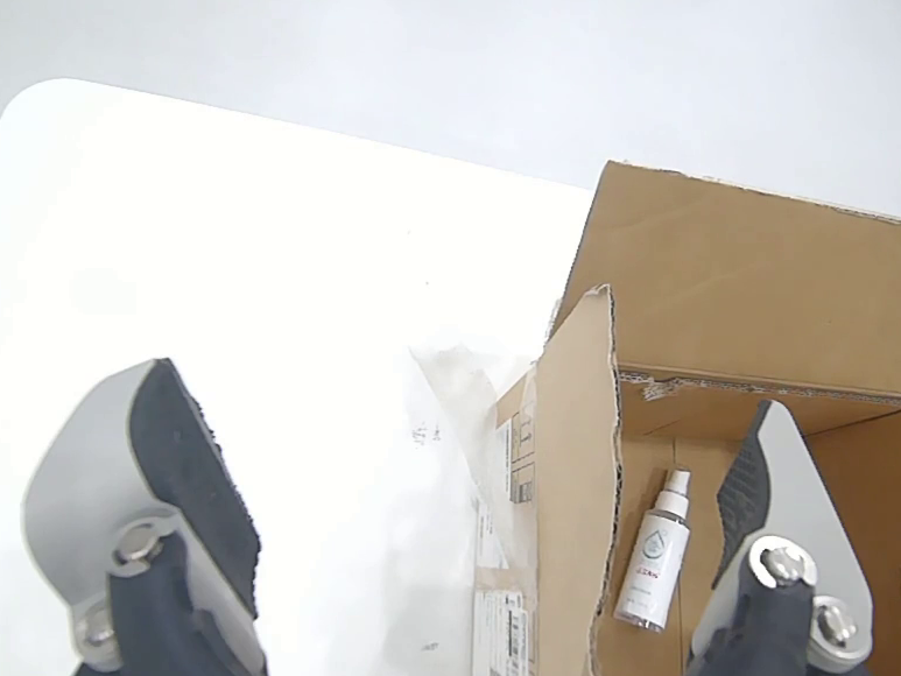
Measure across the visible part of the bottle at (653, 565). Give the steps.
Physical size ≈ 13.7 cm
Edges: (637, 625), (681, 470)
Apparent size = √((681 - 637)² + (625 - 470)²) = 161 px
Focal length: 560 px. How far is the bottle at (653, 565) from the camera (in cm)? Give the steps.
Distance from the camera = focal length · physical size / apparent size = 560 · 13.7 / 161 = 47.7 cm
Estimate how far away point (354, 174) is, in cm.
52.9
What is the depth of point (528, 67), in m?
1.44
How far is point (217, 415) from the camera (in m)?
0.44
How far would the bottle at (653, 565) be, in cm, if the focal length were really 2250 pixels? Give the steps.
Distance from the camera = focal length · physical size / apparent size = 2250 · 13.7 / 161 = 191.5 cm
